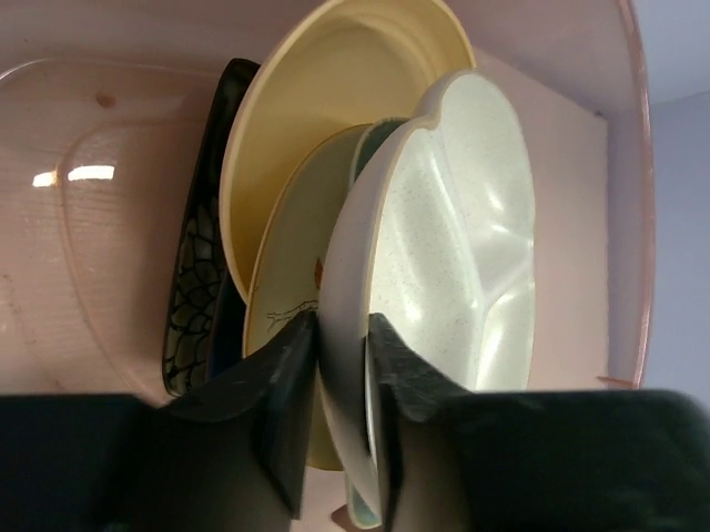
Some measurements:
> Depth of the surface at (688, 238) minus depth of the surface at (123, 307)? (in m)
0.394 meters
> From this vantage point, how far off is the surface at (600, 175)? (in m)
0.685 meters
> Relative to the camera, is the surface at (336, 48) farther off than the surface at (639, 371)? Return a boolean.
false
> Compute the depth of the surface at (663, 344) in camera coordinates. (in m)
0.644 meters
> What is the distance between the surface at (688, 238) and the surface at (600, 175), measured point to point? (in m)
0.154 meters
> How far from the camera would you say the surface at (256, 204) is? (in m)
0.200 meters
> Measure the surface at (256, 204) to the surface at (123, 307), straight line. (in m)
0.093 meters
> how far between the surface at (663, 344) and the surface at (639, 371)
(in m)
0.056 meters
